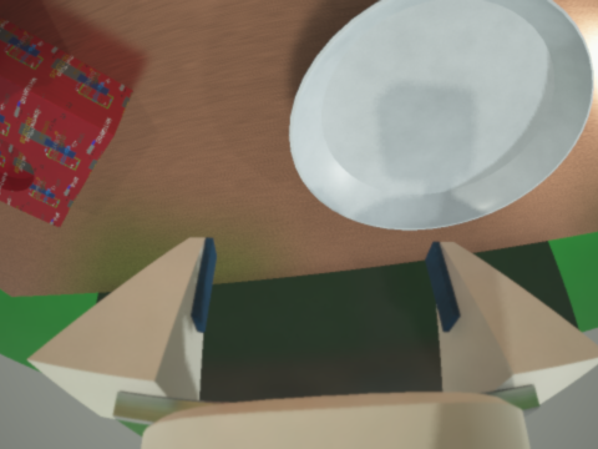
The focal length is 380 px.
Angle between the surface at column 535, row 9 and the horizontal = 46 deg
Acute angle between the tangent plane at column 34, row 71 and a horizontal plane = 90 deg
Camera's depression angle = 35 deg
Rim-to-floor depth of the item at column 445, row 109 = 0.8 inches
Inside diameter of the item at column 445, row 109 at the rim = 8.0 inches
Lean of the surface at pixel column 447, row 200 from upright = 47 deg
